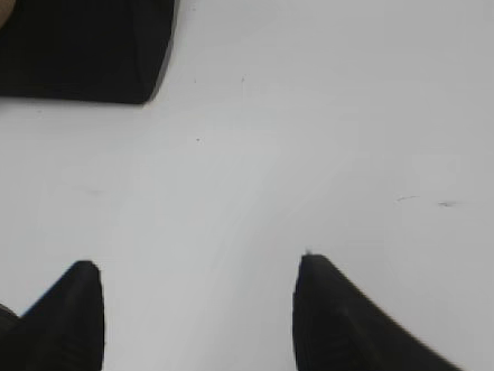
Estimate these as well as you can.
claw alignment to the bag @ (54, 18) = Left by 8 centimetres / up by 3 centimetres
tool tip to the bag @ (54, 18) along axis = 25 centimetres
